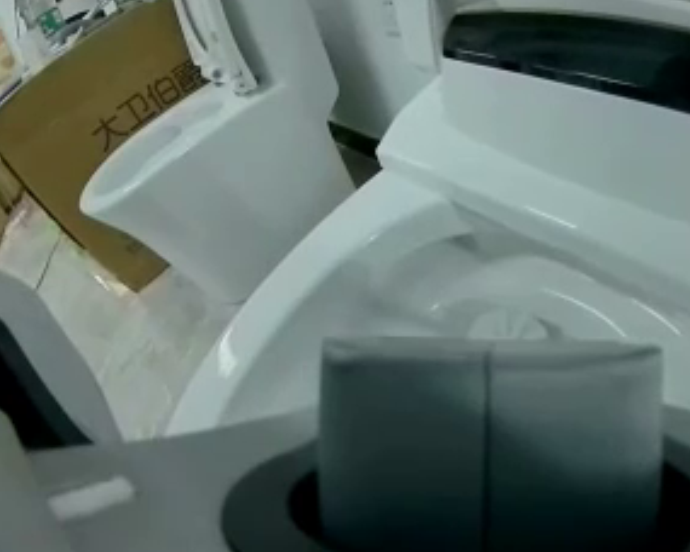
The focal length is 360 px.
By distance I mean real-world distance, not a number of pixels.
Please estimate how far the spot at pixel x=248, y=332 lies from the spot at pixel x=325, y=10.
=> Estimated: 75.5 cm.
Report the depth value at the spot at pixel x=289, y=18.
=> Roughly 60.6 cm.
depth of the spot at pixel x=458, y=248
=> Around 35.8 cm.
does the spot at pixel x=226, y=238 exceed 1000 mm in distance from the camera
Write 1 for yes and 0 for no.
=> 0
